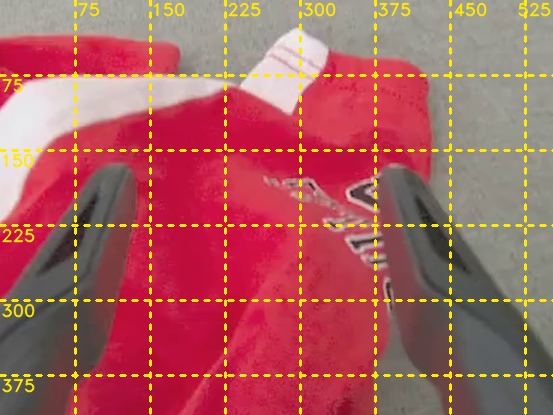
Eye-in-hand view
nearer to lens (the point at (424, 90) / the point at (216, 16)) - The point at (424, 90).
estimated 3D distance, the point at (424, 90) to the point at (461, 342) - 18.1 cm.
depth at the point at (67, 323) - 8.5 cm.
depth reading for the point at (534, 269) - 20.5 cm.
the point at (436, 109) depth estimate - 25.2 cm.
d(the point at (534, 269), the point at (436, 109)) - 7.7 cm.
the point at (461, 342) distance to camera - 8.0 cm.
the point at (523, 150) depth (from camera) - 23.4 cm.
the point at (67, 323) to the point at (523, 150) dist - 19.3 cm.
